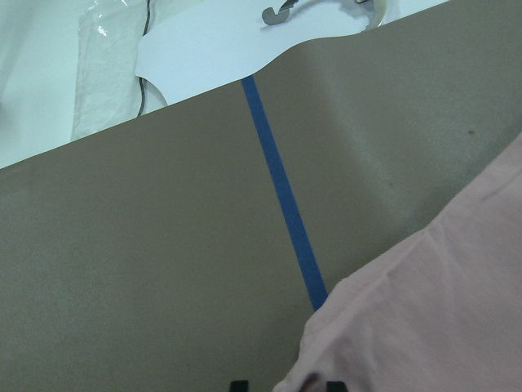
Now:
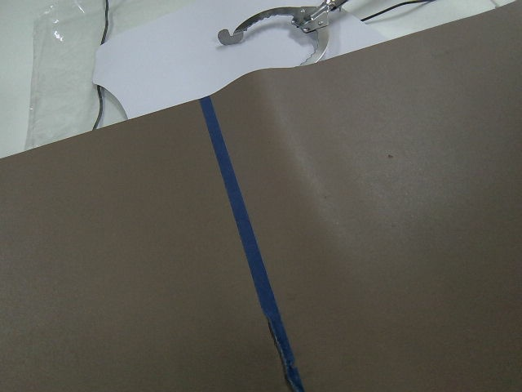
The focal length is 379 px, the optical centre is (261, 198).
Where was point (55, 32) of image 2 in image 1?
[99, 27]
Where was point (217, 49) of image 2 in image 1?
[261, 30]
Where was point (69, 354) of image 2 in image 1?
[103, 364]
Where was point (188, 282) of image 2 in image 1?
[229, 285]
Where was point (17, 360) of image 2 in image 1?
[50, 368]
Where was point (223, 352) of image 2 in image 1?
[271, 369]
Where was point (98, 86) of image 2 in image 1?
[140, 79]
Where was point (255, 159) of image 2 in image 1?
[305, 143]
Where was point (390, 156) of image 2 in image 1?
[471, 132]
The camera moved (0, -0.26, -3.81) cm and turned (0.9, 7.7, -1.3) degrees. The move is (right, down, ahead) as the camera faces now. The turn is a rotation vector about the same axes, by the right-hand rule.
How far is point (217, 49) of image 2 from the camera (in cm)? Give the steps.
Same point in image 1: (261, 30)
Lens distortion: small
Corrected for the turn = (261, 30) rotated by (-0.9, -7.7, 1.3) degrees = (214, 35)
Shift in y = 35 - 49 = -14 px
Pixels from centre = 35 - 198 = -163 px
Depth = (focal length * move down - pixels from centre * move ahead) / shift = (379 * (-0.26) - (-163) * (-3.81)) / (-14) = (-98.54 - 621.03) / (-14) = -719.57 / (-14) = 51.4 cm
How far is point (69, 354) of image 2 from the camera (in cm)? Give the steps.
Same point in image 1: (103, 364)
Lens distortion: small
Corrected for the turn = (103, 364) rotated by (-0.9, -7.7, 1.3) degrees = (34, 379)
Shift in x = 34 - 69 = -35 px
Pixels from centre = 34 - 261 = -227 px
Depth = (focal length * move right - pixels from centre * move ahead) / shift = (379 * 0 - (-227) * (-3.81)) / (-35) = (0 - 864.87) / (-35) = -864.87 / (-35) = 24.7 cm
